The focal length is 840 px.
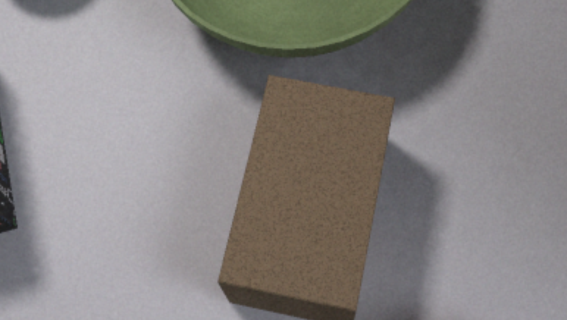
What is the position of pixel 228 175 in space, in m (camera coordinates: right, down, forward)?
(-0.036, 0.010, 0.545)

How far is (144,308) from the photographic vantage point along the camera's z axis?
20.43 inches

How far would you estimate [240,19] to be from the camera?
56.9cm

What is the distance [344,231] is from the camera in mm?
461

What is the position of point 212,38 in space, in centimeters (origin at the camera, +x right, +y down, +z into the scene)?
(-4.9, -8.3, 57.7)

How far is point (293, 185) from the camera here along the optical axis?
1.544 feet

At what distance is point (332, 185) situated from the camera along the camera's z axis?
470mm

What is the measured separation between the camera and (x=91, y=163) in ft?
1.807

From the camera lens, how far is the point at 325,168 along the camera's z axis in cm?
47.3

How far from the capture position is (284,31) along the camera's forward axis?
0.568 meters
